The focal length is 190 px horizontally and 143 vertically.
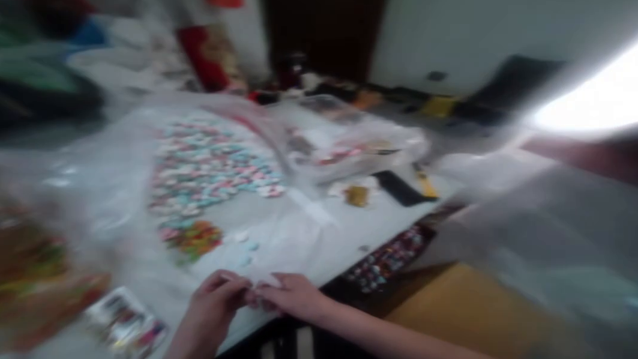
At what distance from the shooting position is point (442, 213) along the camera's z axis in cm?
87.2

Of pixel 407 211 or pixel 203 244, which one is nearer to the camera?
pixel 203 244

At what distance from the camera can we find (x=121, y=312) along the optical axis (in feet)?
0.955

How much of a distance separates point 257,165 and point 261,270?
374 mm

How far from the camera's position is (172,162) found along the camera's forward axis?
48.8 cm

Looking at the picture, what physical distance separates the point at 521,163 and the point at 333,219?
8.777ft

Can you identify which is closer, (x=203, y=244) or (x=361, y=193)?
(x=203, y=244)

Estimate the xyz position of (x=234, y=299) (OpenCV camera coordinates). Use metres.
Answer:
(-0.126, 0.236, 0.251)

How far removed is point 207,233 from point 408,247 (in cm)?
65.6

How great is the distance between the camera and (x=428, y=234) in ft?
2.409

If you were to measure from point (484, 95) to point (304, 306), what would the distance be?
3.019 metres

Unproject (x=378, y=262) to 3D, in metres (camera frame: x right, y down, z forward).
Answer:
(0.196, 0.361, 0.608)

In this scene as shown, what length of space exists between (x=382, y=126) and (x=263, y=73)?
1.204 meters

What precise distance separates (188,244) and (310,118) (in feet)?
2.515

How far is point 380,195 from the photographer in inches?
21.72

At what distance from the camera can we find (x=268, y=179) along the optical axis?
1.818 feet

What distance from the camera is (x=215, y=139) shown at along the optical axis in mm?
556

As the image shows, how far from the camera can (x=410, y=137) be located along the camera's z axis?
599 millimetres

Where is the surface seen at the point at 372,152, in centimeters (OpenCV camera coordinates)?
(13.4, -8.9, 50.8)

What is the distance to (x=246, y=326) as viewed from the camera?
29.9 cm
